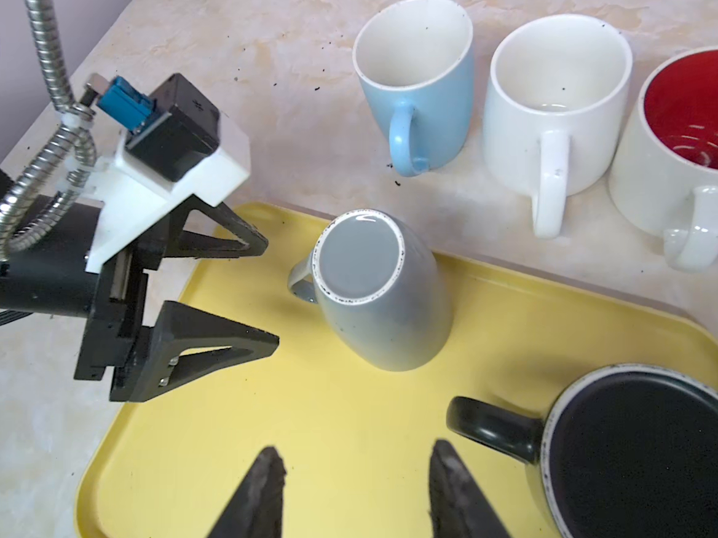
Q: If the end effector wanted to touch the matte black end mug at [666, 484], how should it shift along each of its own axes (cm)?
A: It's 11.5cm to the right, 5.8cm down and 3.6cm forward.
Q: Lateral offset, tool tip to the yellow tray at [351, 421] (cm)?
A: 0.4cm to the left, approximately.
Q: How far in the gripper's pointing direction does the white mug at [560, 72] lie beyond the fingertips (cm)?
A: 25.1cm ahead.
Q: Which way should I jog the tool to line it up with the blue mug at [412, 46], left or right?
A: My answer: right.
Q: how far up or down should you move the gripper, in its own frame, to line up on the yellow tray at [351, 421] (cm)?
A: For the arm to point straight at the yellow tray at [351, 421], its up/down shift in the gripper's own frame is 14.7cm down.
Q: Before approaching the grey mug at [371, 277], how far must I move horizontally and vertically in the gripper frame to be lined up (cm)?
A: Aligning the claw with the grey mug at [371, 277] in gripper coordinates takes 0.7cm to the right and 2.8cm down.
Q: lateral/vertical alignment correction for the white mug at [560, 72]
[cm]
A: That's 14.4cm to the right and 5.3cm up.
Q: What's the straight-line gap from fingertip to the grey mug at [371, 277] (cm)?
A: Close to 12.7cm.
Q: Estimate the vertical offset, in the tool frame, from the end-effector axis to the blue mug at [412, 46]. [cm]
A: Around 6.6cm up, I think.
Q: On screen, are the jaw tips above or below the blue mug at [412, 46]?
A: The jaw tips appear below the blue mug at [412, 46] in the picture.
